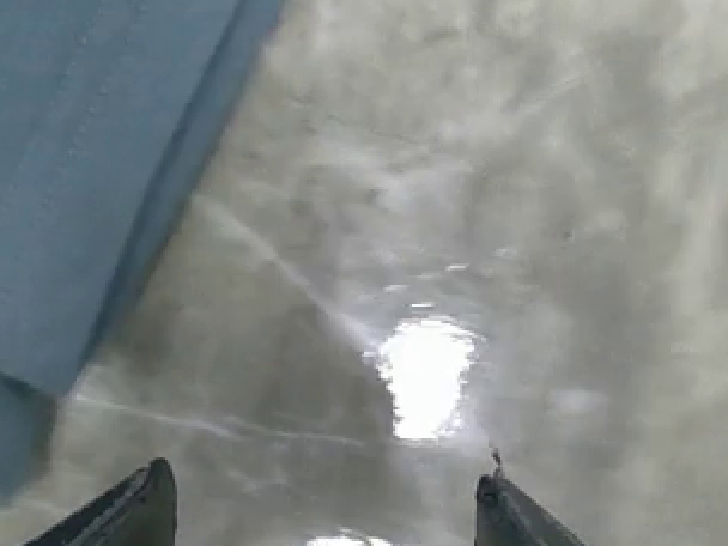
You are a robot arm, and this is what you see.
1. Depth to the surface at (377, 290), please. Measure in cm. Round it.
19 centimeters.
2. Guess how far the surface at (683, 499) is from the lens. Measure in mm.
Roughly 201 millimeters.
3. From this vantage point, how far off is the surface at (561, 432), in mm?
Estimated at 196 millimeters.
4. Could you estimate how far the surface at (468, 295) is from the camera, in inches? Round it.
Around 8 inches.
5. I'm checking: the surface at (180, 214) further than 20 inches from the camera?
No
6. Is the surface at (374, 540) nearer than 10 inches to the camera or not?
Yes
